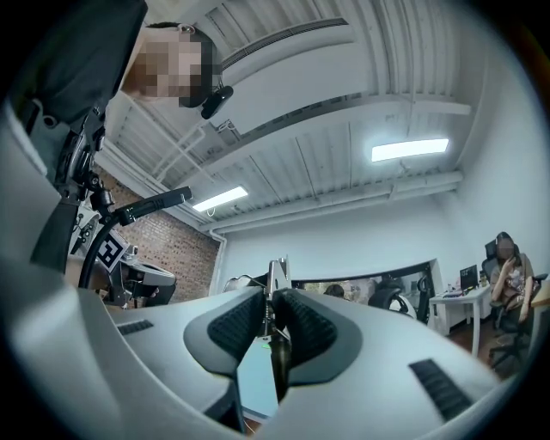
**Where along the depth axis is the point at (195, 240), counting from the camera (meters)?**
2.76

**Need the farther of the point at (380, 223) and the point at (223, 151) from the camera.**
point at (380, 223)

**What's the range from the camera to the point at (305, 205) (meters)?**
2.00

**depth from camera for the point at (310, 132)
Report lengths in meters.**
1.45

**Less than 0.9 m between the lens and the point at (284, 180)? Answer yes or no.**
no

